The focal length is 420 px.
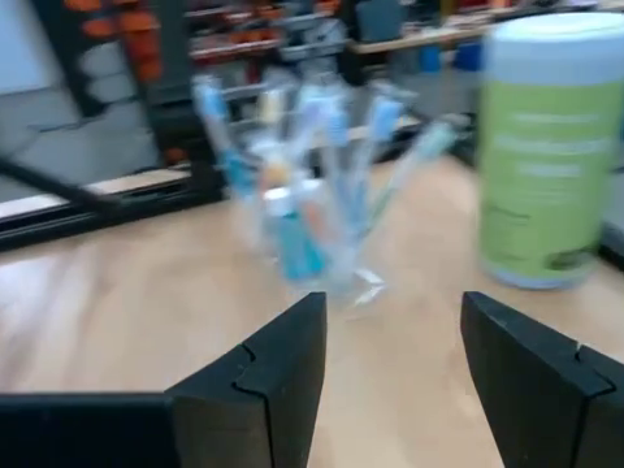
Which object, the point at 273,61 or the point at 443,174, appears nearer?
the point at 443,174

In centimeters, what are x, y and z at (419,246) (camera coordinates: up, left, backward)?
(-1.3, -11.7, -44.8)

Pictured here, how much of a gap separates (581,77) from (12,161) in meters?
0.615

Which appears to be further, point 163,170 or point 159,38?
point 163,170

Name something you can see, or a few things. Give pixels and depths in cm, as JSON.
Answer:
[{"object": "blue tube", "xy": [293, 234], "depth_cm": 38.9}]

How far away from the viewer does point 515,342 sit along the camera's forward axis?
2.87 inches

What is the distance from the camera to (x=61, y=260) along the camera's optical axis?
548mm

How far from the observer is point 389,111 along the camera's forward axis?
30.0 cm

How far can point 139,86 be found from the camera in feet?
7.914

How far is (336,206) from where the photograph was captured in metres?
0.348

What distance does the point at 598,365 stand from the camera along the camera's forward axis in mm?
62

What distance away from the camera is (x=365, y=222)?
13.94 inches

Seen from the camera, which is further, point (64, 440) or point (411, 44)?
point (411, 44)

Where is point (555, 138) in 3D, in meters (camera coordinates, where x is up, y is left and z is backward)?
(0.068, -0.174, -0.283)

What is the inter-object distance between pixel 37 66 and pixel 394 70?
4232 millimetres

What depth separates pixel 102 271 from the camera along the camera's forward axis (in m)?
0.512

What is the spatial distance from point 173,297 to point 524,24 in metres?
0.403

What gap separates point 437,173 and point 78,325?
1.547 ft
